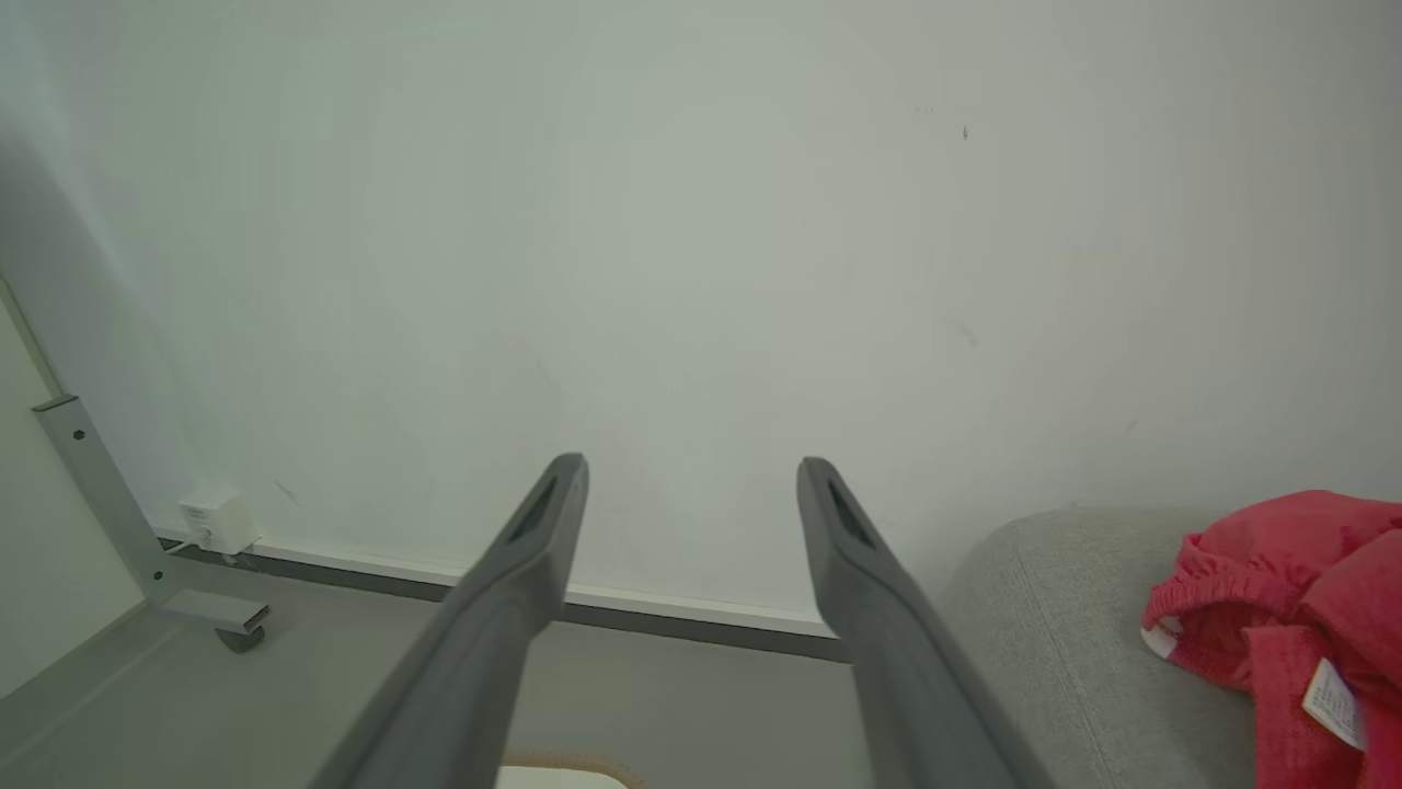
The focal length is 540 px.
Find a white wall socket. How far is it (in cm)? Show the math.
Position in the image: (216, 511)
Opposite edges: (204, 490), (235, 554)
Size in the image = sqrt((235 - 204)**2 + (554 - 490)**2) = 71 px
Real size ~ 10.3 cm
Depth = focal length * real size / size in the image = 540 * 10.3 / 71 = 78.3 cm
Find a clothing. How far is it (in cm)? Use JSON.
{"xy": [1277, 601], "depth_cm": 21.5}
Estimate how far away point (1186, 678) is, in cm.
25.0
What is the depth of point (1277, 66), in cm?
34.4
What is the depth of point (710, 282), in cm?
49.9
